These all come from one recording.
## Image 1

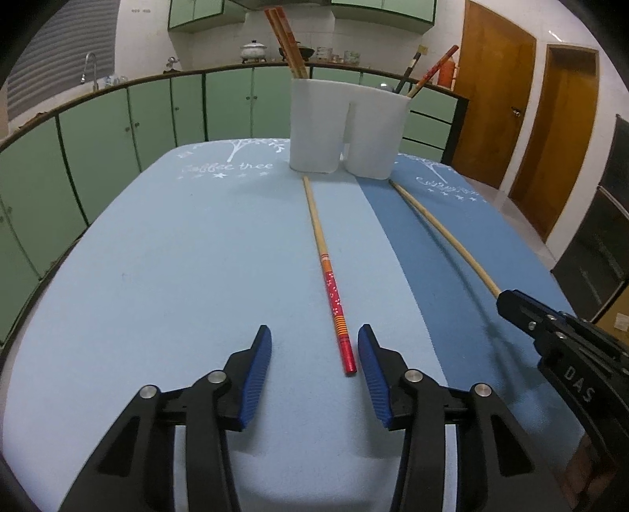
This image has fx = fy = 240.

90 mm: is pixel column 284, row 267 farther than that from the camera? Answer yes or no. Yes
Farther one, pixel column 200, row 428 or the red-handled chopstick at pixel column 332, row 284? red-handled chopstick at pixel column 332, row 284
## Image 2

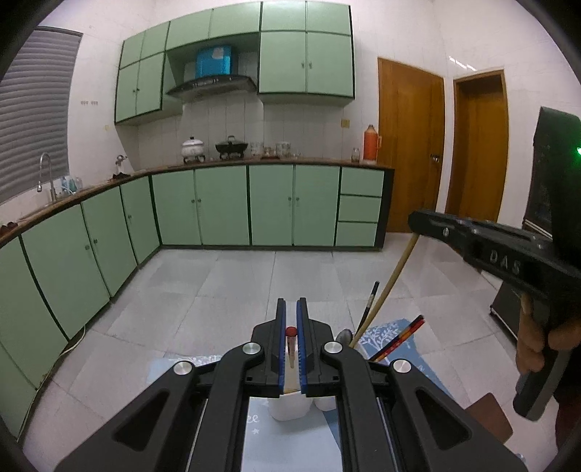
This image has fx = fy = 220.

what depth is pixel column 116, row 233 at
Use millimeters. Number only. 1261
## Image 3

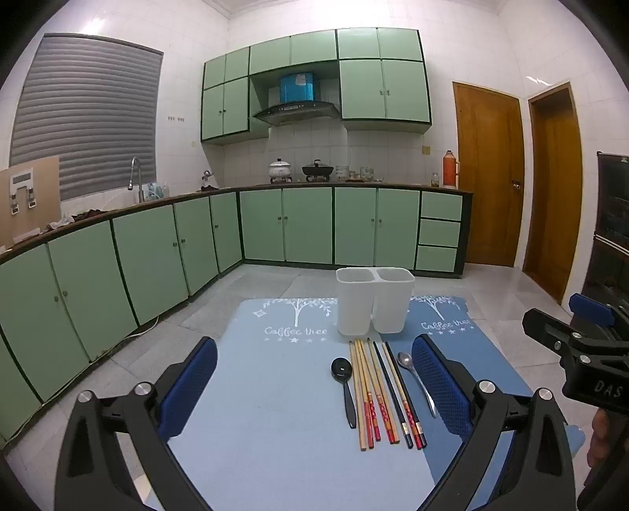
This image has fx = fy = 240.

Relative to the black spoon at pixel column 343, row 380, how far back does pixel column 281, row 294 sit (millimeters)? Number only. 1426
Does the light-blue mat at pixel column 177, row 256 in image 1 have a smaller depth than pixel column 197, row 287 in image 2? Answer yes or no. Yes
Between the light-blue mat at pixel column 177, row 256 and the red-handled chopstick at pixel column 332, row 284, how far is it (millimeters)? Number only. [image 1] 121
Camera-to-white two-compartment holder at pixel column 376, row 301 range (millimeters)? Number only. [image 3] 451
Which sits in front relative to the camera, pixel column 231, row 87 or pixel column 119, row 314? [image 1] pixel column 119, row 314
